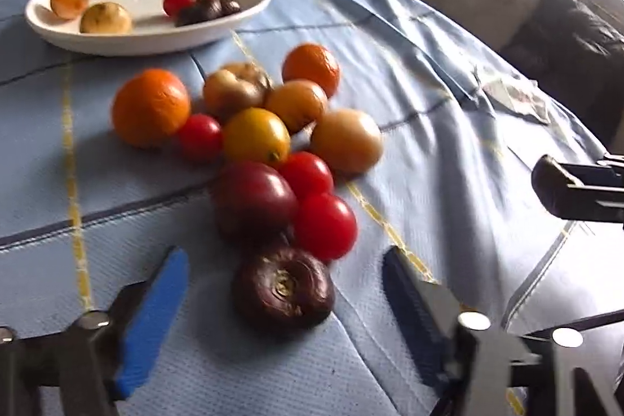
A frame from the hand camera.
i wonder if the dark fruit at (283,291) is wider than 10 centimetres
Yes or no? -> no
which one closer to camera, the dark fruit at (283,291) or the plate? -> the dark fruit
